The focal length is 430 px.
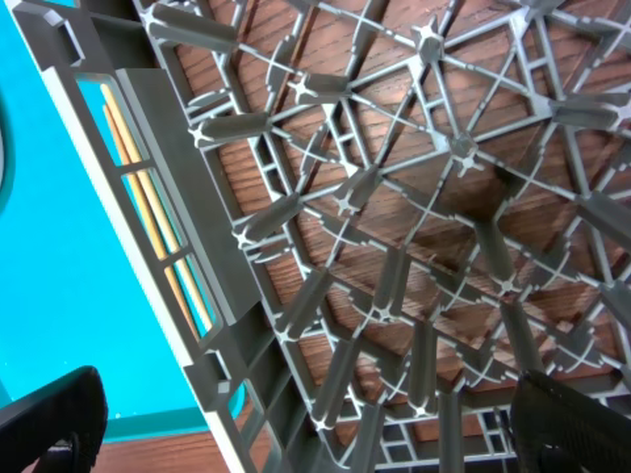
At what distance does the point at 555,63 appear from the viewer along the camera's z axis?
0.701 feet

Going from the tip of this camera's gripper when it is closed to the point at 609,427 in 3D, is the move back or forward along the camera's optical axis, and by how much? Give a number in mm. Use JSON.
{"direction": "back", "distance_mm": 27}

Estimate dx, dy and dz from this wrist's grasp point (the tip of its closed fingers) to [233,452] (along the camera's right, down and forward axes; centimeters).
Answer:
(-4.3, 8.5, 14.0)

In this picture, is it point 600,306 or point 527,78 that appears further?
point 600,306

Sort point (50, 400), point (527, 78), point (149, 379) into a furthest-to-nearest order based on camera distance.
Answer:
point (149, 379), point (527, 78), point (50, 400)

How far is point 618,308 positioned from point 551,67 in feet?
0.414

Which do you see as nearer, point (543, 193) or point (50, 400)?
point (50, 400)

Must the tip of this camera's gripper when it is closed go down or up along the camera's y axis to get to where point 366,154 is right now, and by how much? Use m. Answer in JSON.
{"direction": "up", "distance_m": 0.083}

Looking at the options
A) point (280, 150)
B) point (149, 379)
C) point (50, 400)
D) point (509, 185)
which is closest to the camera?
point (50, 400)

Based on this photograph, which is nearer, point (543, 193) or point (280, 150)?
point (543, 193)

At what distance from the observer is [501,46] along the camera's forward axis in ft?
0.729

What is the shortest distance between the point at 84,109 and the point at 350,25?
0.149 meters

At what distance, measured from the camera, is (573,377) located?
270mm

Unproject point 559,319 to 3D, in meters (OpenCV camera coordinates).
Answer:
(0.149, 0.051, 0.263)

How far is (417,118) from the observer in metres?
0.244

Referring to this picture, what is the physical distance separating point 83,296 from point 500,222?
0.334m

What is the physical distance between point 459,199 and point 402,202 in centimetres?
3.3

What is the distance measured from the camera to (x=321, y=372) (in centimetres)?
31.9

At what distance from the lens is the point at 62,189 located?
1.101 ft

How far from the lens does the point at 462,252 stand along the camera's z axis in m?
0.266

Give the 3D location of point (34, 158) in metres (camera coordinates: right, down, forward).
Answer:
(-0.225, -0.063, 0.334)

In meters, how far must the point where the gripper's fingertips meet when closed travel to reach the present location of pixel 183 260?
0.171

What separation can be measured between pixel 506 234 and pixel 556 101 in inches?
3.08

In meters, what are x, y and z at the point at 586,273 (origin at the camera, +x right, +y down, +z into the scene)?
(0.153, 0.021, 0.242)

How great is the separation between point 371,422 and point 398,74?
22.2 centimetres

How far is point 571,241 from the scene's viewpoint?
0.792 ft

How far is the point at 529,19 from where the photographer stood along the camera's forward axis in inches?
8.19
